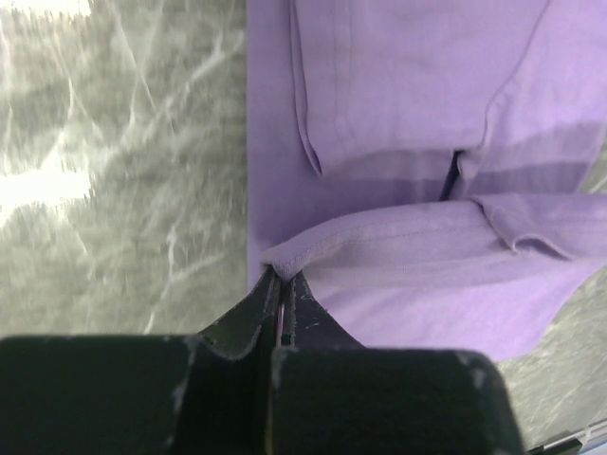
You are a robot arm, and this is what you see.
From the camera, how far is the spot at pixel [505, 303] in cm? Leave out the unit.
24.8
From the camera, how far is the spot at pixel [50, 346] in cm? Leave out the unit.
3.4
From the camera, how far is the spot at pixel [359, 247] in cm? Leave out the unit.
17.7
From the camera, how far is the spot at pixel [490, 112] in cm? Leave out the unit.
18.6
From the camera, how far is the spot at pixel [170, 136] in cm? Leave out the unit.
14.9
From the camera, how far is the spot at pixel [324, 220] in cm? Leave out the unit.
19.0
